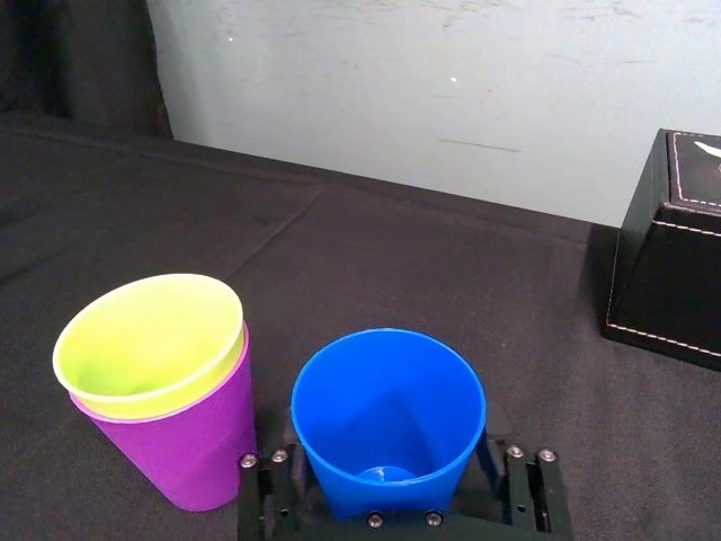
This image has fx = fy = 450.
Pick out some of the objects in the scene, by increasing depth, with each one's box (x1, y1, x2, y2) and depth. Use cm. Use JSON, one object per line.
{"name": "purple plastic cup", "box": [71, 326, 257, 512], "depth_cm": 16.1}
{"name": "yellow plastic cup", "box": [53, 274, 244, 419], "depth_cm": 18.9}
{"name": "black leather box", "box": [604, 130, 721, 370], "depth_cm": 24.8}

